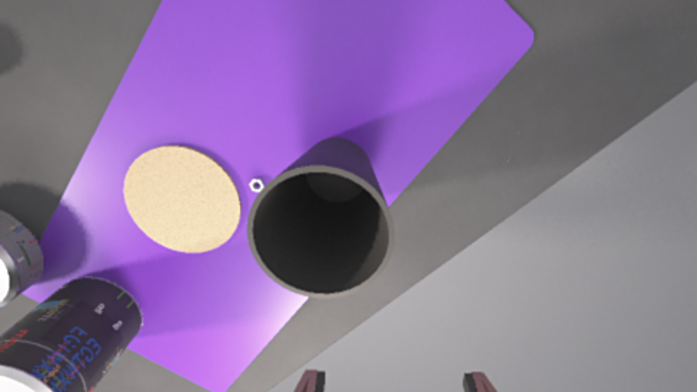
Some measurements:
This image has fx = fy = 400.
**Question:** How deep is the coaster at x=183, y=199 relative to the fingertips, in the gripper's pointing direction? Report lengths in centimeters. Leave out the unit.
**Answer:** 21.0

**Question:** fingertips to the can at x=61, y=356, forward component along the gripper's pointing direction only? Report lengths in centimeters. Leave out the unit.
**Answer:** 12.9

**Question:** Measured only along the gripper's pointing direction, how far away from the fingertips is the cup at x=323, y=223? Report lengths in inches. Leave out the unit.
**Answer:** 6.8

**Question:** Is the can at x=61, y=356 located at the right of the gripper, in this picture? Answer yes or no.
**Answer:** No

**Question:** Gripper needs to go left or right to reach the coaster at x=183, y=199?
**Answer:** left

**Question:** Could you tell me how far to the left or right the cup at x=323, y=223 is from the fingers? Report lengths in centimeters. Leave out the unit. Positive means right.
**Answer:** -3.8

